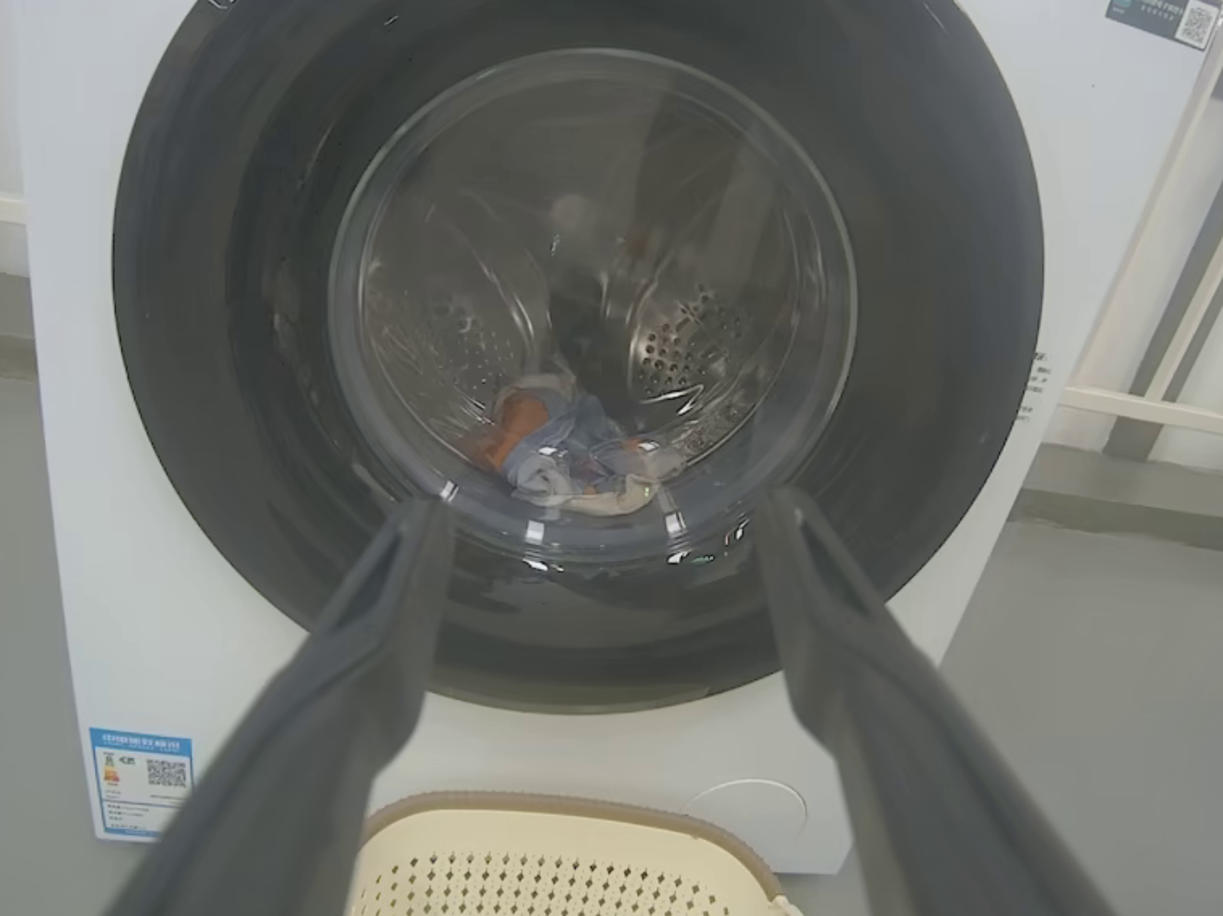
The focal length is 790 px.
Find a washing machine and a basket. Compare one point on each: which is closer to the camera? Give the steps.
Washing machine: at (601, 133), depth ≈ 40.9 cm
Basket: at (521, 882), depth ≈ 54.7 cm
Compare the depths: 40.9 < 54.7
Closer to the camera: washing machine
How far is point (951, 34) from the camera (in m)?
0.352
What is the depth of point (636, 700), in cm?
50.0
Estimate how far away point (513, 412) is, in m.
0.519
